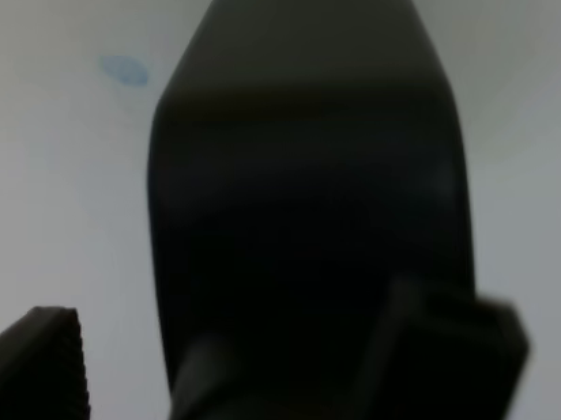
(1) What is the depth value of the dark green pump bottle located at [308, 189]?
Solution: Approx. 9.7 cm
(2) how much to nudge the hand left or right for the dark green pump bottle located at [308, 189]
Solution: 0.6 cm left
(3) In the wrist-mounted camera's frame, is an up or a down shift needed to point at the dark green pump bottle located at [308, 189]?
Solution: Up
